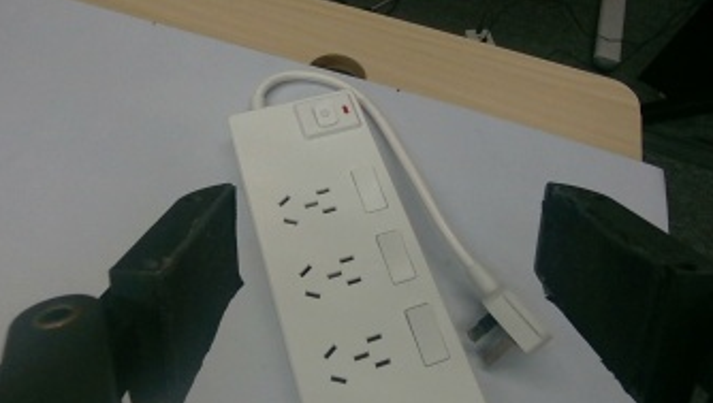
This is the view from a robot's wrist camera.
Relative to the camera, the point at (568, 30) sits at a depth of 132 cm.
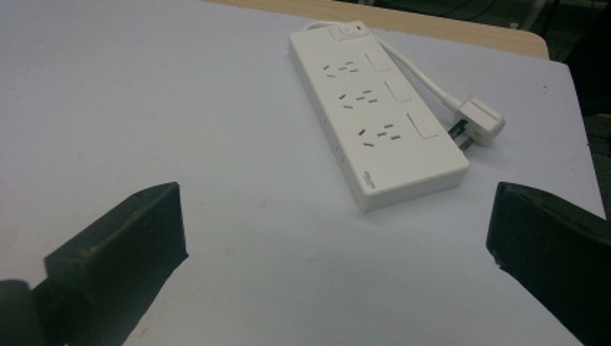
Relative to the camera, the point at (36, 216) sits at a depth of 24 cm.
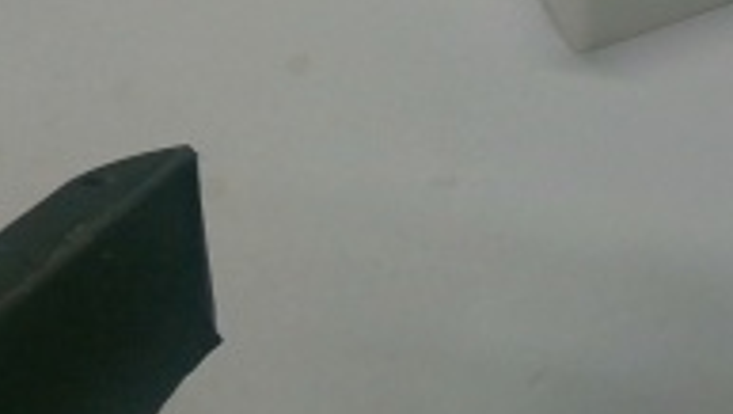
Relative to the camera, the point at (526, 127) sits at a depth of 20 cm.
